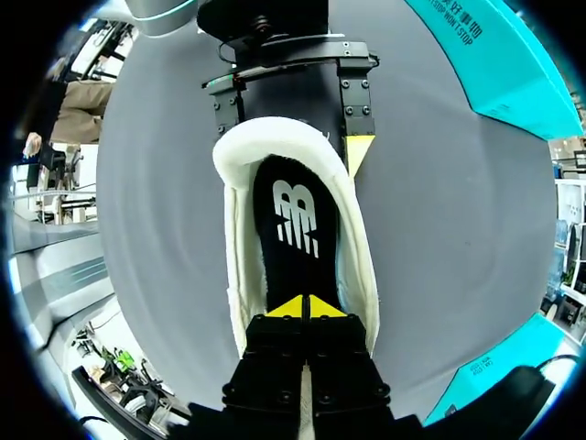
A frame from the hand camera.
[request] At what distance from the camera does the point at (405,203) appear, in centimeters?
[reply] Close to 16.6 cm.
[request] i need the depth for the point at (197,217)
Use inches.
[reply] 7.3 in.
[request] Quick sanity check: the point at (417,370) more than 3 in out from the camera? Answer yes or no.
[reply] yes
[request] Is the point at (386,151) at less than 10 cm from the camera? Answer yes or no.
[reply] no
